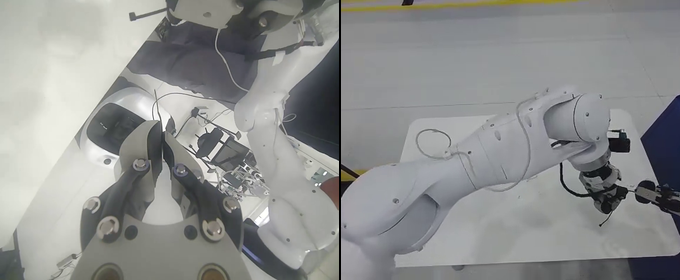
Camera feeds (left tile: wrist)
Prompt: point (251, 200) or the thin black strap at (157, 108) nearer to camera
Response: the thin black strap at (157, 108)

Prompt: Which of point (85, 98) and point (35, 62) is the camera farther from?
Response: point (85, 98)

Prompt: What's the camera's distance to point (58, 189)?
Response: about 119.9 cm

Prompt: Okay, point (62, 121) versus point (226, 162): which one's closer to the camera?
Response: point (62, 121)

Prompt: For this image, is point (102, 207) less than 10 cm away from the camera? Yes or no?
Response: yes

